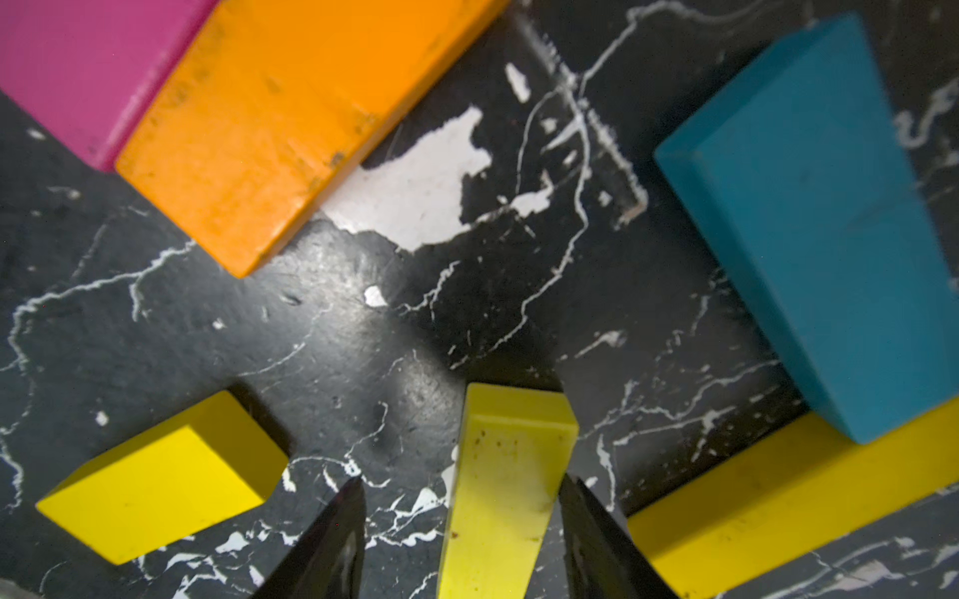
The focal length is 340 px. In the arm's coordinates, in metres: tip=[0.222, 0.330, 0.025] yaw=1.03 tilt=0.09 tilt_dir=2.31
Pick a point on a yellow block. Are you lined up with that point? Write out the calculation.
Yellow block: pixel (521, 427)
Going straight down, the gripper lands at: (468, 494)
Offset right in the image: about 0.012 m
Offset up in the image: about 0.025 m
Image right, in the arm's axes = (cos(yaw), sin(yaw)) = (cos(1.03), sin(1.03)) = (0.515, 0.857)
Image up, in the arm's axes = (-sin(yaw), cos(yaw)) = (-0.857, 0.515)
Move = offset right * image right + offset up * image up = 0.012 * (0.515, 0.857) + 0.025 * (-0.857, 0.515) = (-0.015, 0.023) m
Target = tip + move = (0.222, 0.330) + (-0.015, 0.023) = (0.207, 0.353) m
Distance to move = sqrt((-0.015)^2 + 0.023^2) = 0.027 m
Lined up (within 0.02 m)? 0.027 >= 0.02, so no
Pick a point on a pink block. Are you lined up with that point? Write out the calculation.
Pink block: pixel (88, 55)
Going straight down, the gripper lands at: (468, 494)
Offset right in the image: about -0.064 m
Offset up in the image: about 0.097 m
Image right, in the arm's axes = (cos(yaw), sin(yaw)) = (cos(1.03), sin(1.03)) = (0.515, 0.857)
Image up, in the arm's axes = (-sin(yaw), cos(yaw)) = (-0.857, 0.515)
Move = offset right * image right + offset up * image up = -0.064 * (0.515, 0.857) + 0.097 * (-0.857, 0.515) = (-0.116, -0.005) m
Target = tip + move = (0.222, 0.330) + (-0.116, -0.005) = (0.106, 0.325) m
Distance to move = sqrt((-0.116)^2 + (-0.005)^2) = 0.116 m
Lined up (within 0.02 m)? 0.116 >= 0.02, so no
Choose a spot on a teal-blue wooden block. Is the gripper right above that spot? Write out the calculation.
Teal-blue wooden block: pixel (787, 169)
Going straight down, the gripper lands at: (468, 494)
Offset right in the image: about 0.057 m
Offset up in the image: about 0.081 m
Image right, in the arm's axes = (cos(yaw), sin(yaw)) = (cos(1.03), sin(1.03)) = (0.515, 0.857)
Image up, in the arm's axes = (-sin(yaw), cos(yaw)) = (-0.857, 0.515)
Move = offset right * image right + offset up * image up = 0.057 * (0.515, 0.857) + 0.081 * (-0.857, 0.515) = (-0.040, 0.091) m
Target = tip + move = (0.222, 0.330) + (-0.040, 0.091) = (0.182, 0.421) m
Distance to move = sqrt((-0.040)^2 + 0.091^2) = 0.099 m
Lined up (within 0.02 m)? 0.099 >= 0.02, so no
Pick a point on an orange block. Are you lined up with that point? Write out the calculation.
Orange block: pixel (294, 82)
Going straight down, the gripper lands at: (468, 494)
Offset right in the image: about -0.031 m
Offset up in the image: about 0.094 m
Image right, in the arm's axes = (cos(yaw), sin(yaw)) = (cos(1.03), sin(1.03)) = (0.515, 0.857)
Image up, in the arm's axes = (-sin(yaw), cos(yaw)) = (-0.857, 0.515)
Move = offset right * image right + offset up * image up = -0.031 * (0.515, 0.857) + 0.094 * (-0.857, 0.515) = (-0.097, 0.022) m
Target = tip + move = (0.222, 0.330) + (-0.097, 0.022) = (0.125, 0.352) m
Distance to move = sqrt((-0.097)^2 + 0.022^2) = 0.099 m
Lined up (within 0.02 m)? 0.099 >= 0.02, so no
